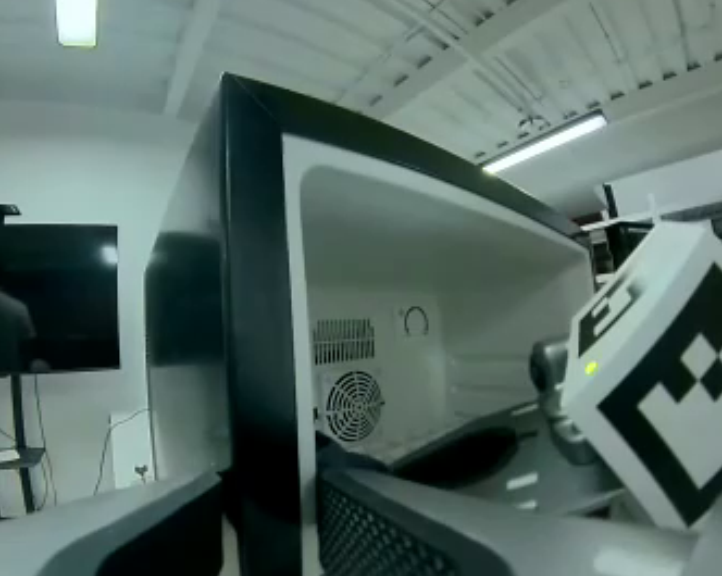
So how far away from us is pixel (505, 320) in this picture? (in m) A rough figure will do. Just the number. 0.42
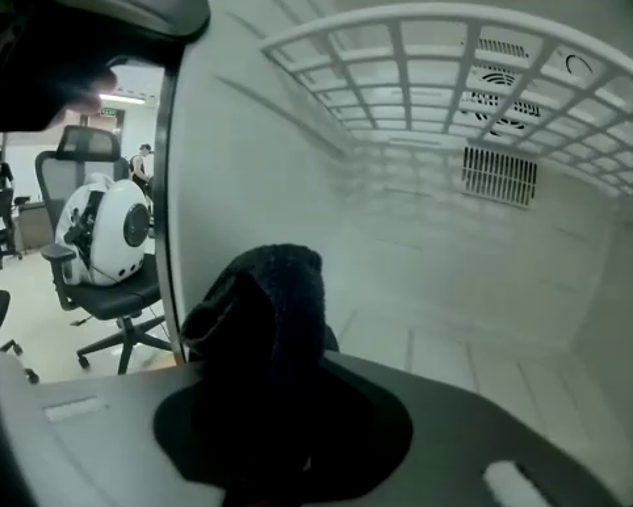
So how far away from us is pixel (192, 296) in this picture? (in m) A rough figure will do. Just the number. 0.09
